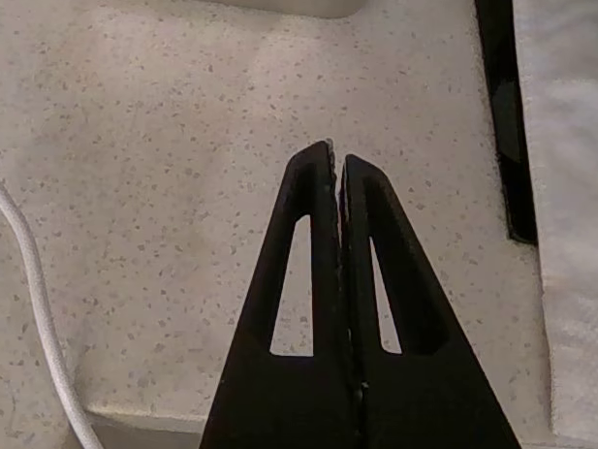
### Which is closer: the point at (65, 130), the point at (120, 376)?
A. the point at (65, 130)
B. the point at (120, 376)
B.

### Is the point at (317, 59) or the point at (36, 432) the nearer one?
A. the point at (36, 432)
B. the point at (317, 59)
A.

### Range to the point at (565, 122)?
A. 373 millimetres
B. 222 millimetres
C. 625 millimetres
A.

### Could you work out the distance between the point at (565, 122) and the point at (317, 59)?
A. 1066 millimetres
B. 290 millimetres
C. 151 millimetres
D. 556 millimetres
C.

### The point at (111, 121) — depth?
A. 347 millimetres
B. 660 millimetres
A.

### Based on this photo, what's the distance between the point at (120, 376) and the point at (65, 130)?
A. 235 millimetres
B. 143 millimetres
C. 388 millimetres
B.

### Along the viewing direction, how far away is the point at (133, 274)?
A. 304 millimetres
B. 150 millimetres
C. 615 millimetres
A.

